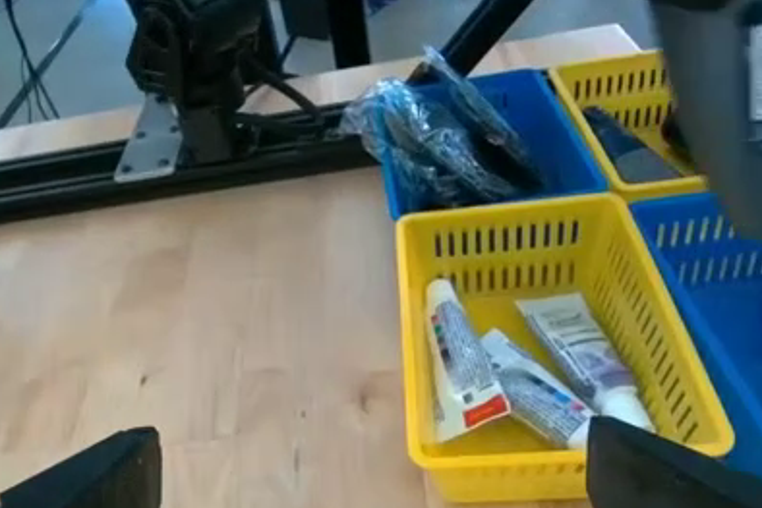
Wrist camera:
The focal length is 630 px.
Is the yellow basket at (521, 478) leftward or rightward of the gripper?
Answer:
I'd say right.
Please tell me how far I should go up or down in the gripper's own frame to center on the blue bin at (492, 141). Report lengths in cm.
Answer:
The TCP, moving up or down in the end effector's frame to center on the blue bin at (492, 141), needs to go 3.4 cm up.
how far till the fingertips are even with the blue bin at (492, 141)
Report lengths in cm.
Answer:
I'd say 29.5 cm.
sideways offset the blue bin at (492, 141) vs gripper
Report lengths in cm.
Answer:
For the blue bin at (492, 141): 9.7 cm to the right.
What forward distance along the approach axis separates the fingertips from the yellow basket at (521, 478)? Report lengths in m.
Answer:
0.110 m or so.
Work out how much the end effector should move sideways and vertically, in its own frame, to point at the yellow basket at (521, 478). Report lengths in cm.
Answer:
To line the gripper up with the yellow basket at (521, 478) in its own frame, it should move 7.0 cm to the right and 8.0 cm down.
